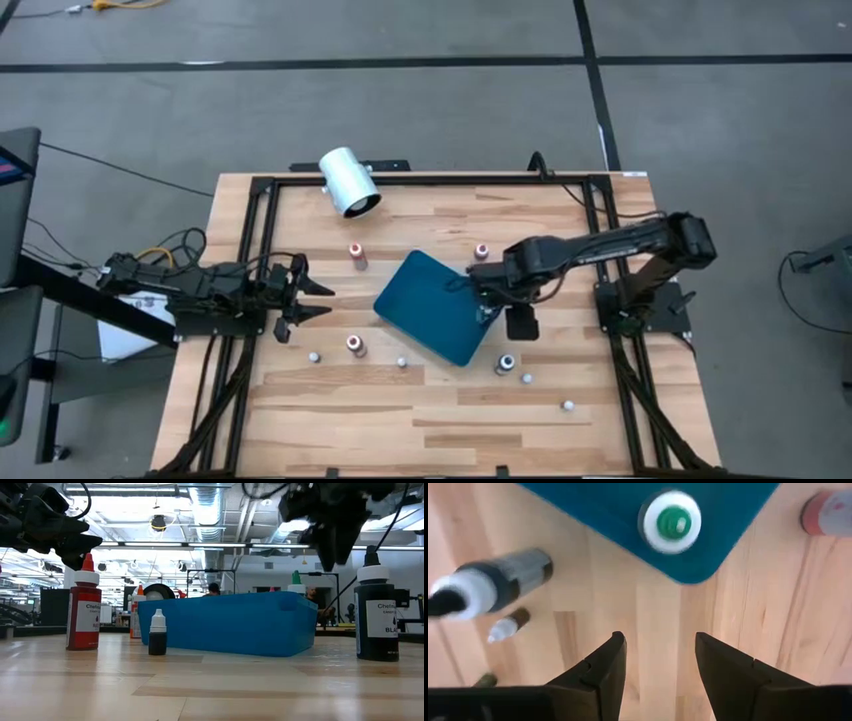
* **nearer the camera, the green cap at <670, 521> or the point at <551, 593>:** The green cap at <670, 521>
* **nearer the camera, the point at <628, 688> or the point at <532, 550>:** The point at <532, 550>
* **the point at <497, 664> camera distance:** 25.2 centimeters
